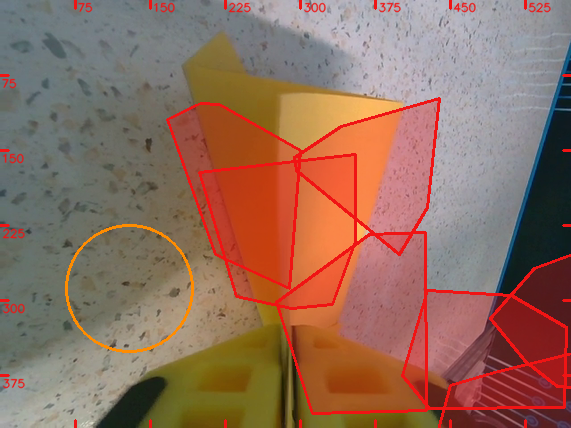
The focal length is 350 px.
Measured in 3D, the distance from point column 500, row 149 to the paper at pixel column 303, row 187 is 310 mm.
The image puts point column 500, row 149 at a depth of 347 mm.
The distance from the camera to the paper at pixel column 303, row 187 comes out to 125 mm.
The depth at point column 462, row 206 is 305 mm.
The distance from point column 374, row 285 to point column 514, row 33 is 249 mm.
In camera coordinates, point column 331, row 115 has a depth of 124 mm.
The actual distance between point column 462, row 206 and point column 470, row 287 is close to 151 mm.
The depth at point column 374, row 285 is 219 mm.
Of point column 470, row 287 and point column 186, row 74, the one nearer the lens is point column 186, row 74.
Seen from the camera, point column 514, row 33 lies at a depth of 288 mm.
